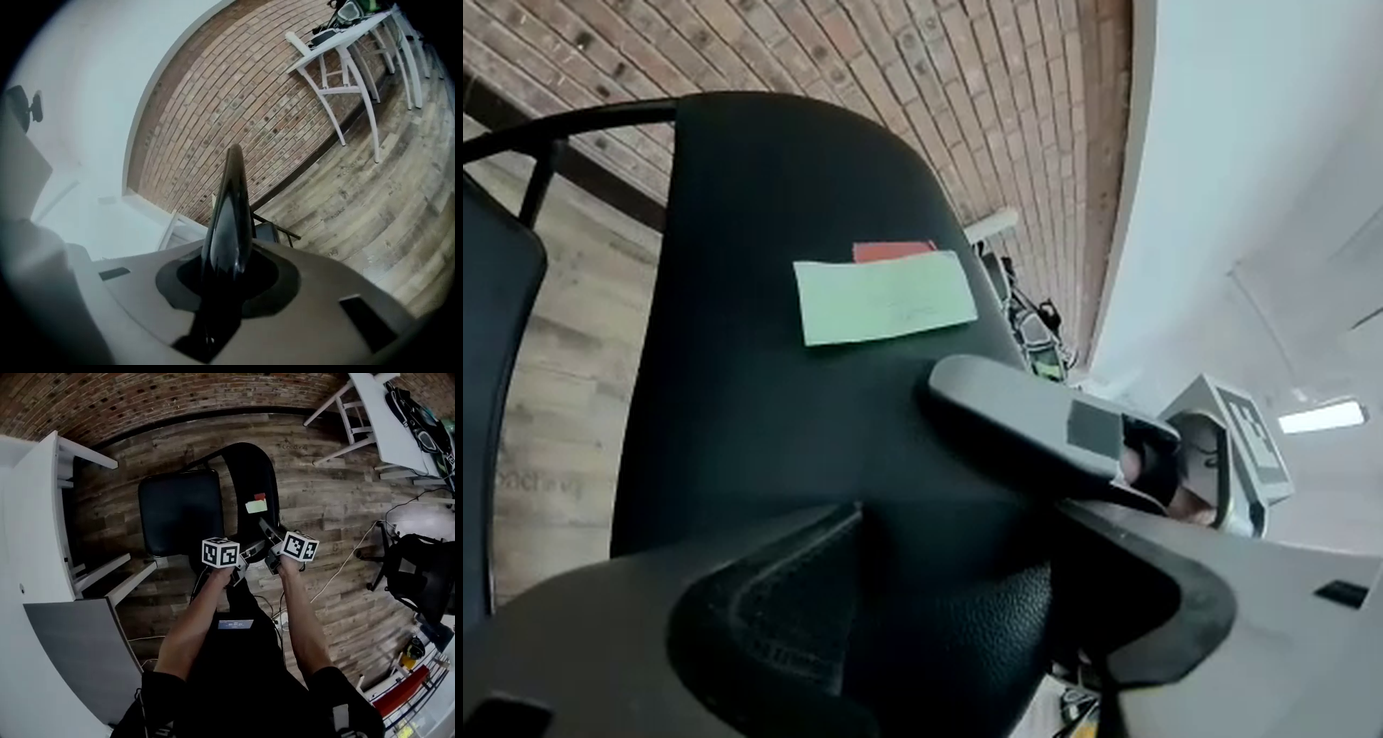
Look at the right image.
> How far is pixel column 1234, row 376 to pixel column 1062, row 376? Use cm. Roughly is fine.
293 centimeters
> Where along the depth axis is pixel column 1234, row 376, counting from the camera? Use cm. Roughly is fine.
255 centimeters
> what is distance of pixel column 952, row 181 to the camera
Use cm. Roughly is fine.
94 centimeters
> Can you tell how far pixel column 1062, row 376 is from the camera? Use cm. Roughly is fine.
127 centimeters
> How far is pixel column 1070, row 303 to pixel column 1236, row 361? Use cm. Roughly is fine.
220 centimeters
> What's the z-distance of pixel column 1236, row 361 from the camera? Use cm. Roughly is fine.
245 centimeters
